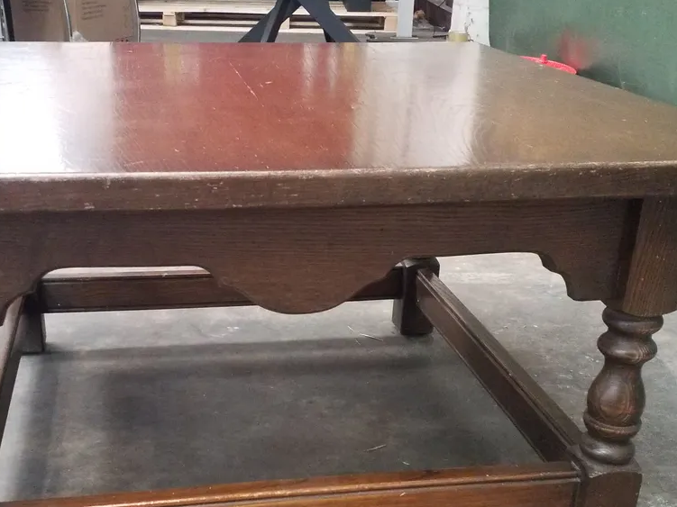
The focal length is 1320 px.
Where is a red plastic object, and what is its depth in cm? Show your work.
Location: (551, 64)
Opposite edges: (522, 56), (577, 71)
Apparent size = sqrt((577 - 522)^2 + (71 - 56)^2) = 57 px
Real size ≈ 12.1 cm
Depth = focal length * real size / apparent size = 1320 * 12.1 / 57 = 280.2 cm
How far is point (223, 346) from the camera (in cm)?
206.7
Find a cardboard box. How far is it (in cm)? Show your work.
Location: (83, 9)
Opposite edges: (11, 9), (132, 10)
Apparent size = sqrt((132 - 11)^2 + (10 - 9)^2) = 121 px
Real size ≈ 37.8 cm
Depth = focal length * real size / apparent size = 1320 * 37.8 / 121 = 412.4 cm
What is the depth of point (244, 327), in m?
2.149
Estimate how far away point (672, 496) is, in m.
1.651
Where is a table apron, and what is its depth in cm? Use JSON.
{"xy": [279, 248], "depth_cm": 129.4}
